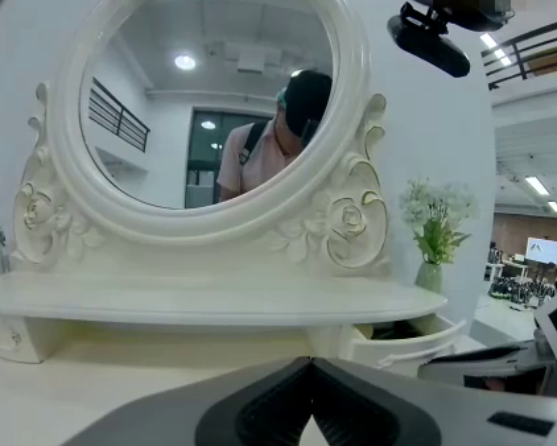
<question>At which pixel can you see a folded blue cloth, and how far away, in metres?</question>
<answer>This image doesn't seem to have a folded blue cloth in it.</answer>
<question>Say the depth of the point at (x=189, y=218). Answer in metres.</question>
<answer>0.261 metres</answer>
